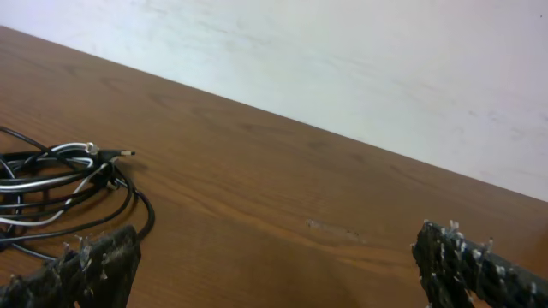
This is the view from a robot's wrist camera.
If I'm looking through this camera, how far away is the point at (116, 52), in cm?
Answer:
The point at (116, 52) appears at a camera distance of 64.4 centimetres.
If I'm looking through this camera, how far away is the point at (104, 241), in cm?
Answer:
The point at (104, 241) appears at a camera distance of 7.9 centimetres.
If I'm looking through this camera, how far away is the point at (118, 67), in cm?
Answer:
The point at (118, 67) appears at a camera distance of 63.4 centimetres.
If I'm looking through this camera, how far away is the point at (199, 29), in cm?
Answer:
The point at (199, 29) appears at a camera distance of 58.0 centimetres.
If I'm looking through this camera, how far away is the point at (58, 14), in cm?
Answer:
The point at (58, 14) appears at a camera distance of 63.2 centimetres.
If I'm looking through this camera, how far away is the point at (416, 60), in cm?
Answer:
The point at (416, 60) appears at a camera distance of 52.1 centimetres.
